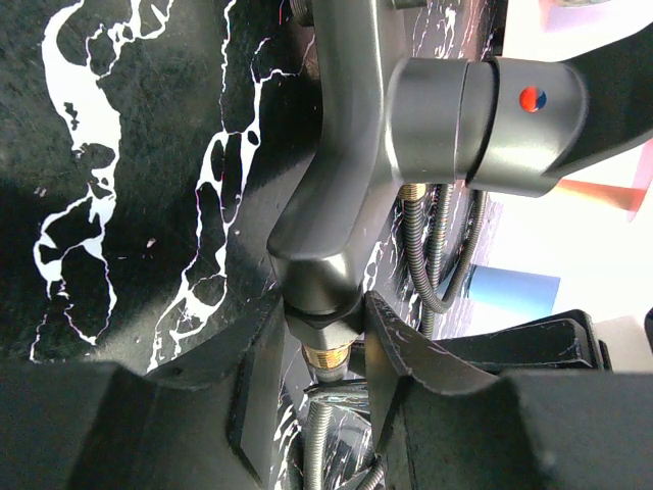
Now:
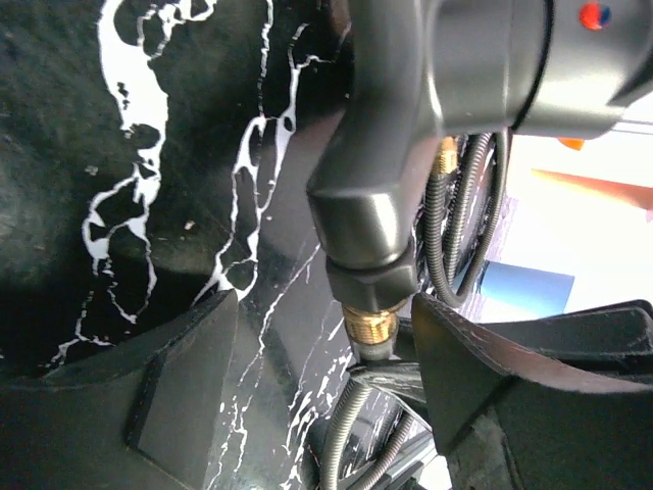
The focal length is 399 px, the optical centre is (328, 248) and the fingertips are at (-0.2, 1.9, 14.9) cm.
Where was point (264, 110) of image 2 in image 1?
[226, 125]
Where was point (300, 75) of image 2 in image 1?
[263, 88]
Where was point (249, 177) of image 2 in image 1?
[213, 192]
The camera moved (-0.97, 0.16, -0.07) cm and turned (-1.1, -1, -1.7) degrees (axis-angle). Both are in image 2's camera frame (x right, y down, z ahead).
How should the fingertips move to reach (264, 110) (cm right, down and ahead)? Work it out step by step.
Match in image 1: (226, 125)
Lens distortion: small
With the camera's turn undone = (226, 125) rotated by (1.1, 1, 1.7) degrees = (237, 114)
Parallax in x = 237 − 264 = -27 px
Pixels from centre = 237 − 328 = -91 px
Depth = (focal length × move right − pixels from centre × move ahead) / parallax = (399 × (-0.97) − (-91) × (-0.07)) / (-27) = (-387.03 − 6.37) / (-27) = -393.4 / (-27) = 14.6 cm
Right of the camera = (x − centre x) × depth / focal length = (264 − 328) × 14.6 / 399 = -2.3 cm
Down from the camera = (y − centre y) × depth / focal length = (110 − 248) × 14.6 / 399 = -5.0 cm
From the fingertips = (right, down, depth) − fingertips = (-2.3, -5.0, 14.6) − (-0.2, 1.9, 14.9) = (-2.1, -6.9, -0.3) cm
Between the fingers? no
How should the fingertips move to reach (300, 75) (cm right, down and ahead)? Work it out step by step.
Match in image 1: (263, 88)
Lens distortion: small
With the camera's turn undone = (263, 88) rotated by (1.1, 1, 1.7) degrees = (275, 78)
Parallax in x = 275 − 300 = -25 px
Pixels from centre = 275 − 328 = -53 px
Depth = (focal length × move right − pixels from centre × move ahead) / parallax = (399 × (-0.97) − (-53) × (-0.07)) / (-25) = (-387.03 − 3.71) / (-25) = -390.74 / (-25) = 15.6 cm
Right of the camera = (x − centre x) × depth / focal length = (300 − 328) × 15.6 / 399 = -1.1 cm
Down from the camera = (y − centre y) × depth / focal length = (75 − 248) × 15.6 / 399 = -6.8 cm
From the fingertips = (right, down, depth) − fingertips = (-1.1, -6.8, 15.6) − (-0.2, 1.9, 14.9) = (-0.9, -8.7, 0.7) cm
Between the fingers? no
